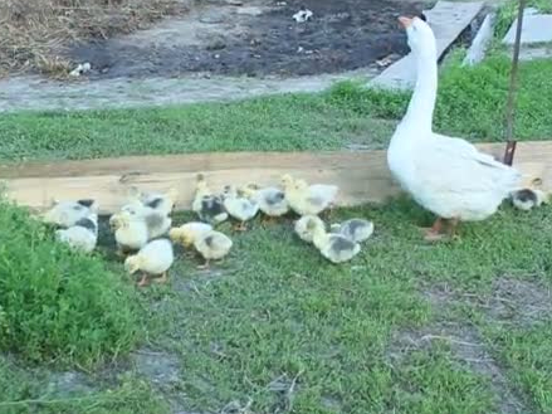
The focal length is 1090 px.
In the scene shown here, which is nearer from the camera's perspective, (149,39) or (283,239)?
(283,239)

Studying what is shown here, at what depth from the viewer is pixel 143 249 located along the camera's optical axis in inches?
148

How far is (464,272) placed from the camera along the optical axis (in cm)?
389

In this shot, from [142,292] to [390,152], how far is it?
117cm

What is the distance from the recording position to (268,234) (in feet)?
13.8

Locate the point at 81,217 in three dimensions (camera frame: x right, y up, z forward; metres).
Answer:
(-0.71, -0.04, 3.95)

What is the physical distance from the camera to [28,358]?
10.3ft

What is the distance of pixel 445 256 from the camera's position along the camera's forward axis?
13.2 feet

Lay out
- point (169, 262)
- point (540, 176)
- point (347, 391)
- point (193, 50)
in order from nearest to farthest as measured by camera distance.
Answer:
1. point (347, 391)
2. point (169, 262)
3. point (540, 176)
4. point (193, 50)

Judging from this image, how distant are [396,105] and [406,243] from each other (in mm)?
2079

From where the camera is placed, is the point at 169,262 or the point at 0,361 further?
the point at 169,262

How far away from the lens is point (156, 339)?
337 cm

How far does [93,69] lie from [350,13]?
285 cm

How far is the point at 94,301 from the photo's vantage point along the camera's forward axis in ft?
10.5

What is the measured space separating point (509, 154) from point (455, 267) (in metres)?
0.79

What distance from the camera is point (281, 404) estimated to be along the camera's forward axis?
3.00 metres

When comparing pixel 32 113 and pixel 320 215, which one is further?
pixel 32 113

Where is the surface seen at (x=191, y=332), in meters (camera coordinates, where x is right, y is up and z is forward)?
(-0.26, -0.39, 3.41)

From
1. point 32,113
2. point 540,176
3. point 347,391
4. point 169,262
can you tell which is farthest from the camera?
point 32,113

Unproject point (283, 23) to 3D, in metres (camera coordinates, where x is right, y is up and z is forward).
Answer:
(0.06, 1.51, 9.02)

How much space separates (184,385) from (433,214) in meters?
1.58

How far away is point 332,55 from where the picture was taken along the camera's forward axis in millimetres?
7864

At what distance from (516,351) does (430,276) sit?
604 mm
